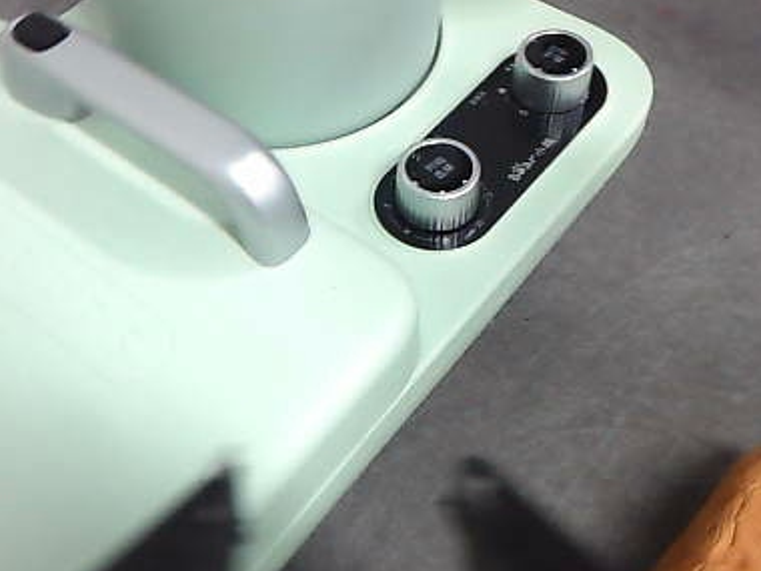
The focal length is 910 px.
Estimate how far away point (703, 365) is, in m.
0.387
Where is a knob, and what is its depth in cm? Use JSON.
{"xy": [437, 179], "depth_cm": 35.8}
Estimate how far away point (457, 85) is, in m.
0.406
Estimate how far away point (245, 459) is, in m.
0.274
